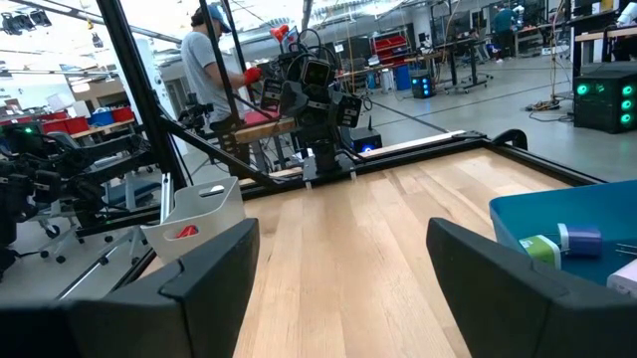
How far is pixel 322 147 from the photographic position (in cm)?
75.2

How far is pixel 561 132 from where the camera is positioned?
3111mm

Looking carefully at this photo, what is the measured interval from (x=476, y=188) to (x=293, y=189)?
39.6 cm

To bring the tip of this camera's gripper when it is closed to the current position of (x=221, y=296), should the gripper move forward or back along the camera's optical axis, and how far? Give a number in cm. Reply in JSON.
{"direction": "back", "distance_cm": 3.4}

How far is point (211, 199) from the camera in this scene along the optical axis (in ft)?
2.29

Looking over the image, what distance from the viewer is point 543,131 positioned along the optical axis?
325.2 centimetres

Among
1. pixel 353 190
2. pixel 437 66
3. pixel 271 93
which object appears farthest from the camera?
pixel 437 66

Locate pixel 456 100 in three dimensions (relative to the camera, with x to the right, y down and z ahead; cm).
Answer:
(229.6, -124.3, 531.1)

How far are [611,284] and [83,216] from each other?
0.97 m

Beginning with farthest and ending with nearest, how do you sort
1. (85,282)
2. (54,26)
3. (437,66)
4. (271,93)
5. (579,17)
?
(437,66) > (54,26) > (579,17) > (85,282) > (271,93)

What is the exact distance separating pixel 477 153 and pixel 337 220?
0.38 meters

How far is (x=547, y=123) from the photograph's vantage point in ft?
11.20

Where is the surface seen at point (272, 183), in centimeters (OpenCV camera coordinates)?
(-10.6, 1.7, 77.0)

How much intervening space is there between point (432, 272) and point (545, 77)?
613.1cm

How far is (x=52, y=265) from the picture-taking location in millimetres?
2821

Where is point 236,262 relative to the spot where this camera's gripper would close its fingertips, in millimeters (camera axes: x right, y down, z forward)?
(-31, 4, -26)

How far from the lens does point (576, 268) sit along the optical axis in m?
0.33

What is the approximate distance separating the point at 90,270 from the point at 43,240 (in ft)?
4.33

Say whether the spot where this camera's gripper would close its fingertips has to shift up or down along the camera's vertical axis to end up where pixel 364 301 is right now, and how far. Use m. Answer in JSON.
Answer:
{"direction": "down", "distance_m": 0.122}

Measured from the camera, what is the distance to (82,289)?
2315 mm

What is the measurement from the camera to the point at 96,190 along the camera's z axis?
0.78m

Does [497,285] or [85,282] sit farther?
[85,282]

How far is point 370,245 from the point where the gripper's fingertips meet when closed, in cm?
37.6

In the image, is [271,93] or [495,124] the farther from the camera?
[495,124]

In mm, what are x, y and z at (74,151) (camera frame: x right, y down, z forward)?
(-551, -56, 727)

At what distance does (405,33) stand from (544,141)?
329.7 centimetres

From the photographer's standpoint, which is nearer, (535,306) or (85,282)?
(535,306)
